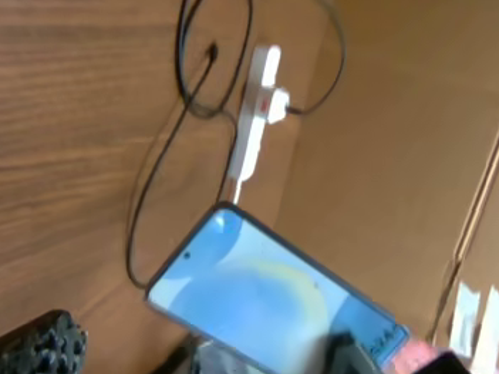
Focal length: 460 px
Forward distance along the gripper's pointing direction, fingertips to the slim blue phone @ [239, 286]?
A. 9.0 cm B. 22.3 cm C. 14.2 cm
C
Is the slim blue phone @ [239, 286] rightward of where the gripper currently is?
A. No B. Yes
A
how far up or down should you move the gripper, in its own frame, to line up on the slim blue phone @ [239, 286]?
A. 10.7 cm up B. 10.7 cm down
B
